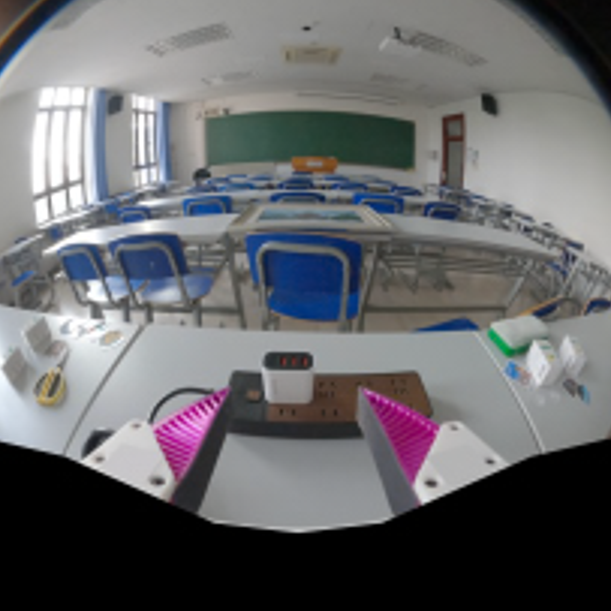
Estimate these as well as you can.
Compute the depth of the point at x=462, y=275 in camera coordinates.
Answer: 256.7 cm
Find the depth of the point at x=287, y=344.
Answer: 39.5 cm
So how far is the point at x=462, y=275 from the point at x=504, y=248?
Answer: 181.0 cm
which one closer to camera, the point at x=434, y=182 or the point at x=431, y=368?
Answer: the point at x=431, y=368
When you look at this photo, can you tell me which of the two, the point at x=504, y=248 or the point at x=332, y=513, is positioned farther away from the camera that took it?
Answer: the point at x=504, y=248
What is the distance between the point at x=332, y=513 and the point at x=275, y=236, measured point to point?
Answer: 74.3 cm
